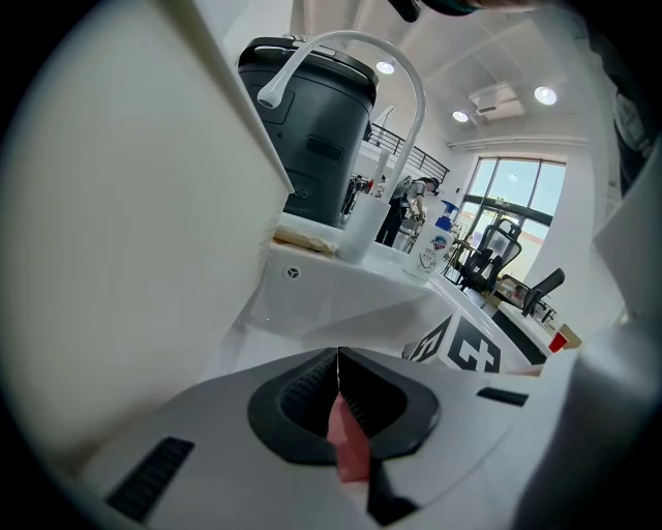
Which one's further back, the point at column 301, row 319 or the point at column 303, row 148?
the point at column 303, row 148
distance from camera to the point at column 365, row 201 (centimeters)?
22.4 centimetres
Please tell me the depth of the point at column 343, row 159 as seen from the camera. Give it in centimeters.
46.8 centimetres
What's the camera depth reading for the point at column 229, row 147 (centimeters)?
4.3 centimetres
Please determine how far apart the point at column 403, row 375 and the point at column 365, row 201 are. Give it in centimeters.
22.4 centimetres
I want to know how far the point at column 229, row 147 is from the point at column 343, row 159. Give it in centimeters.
54.0 centimetres
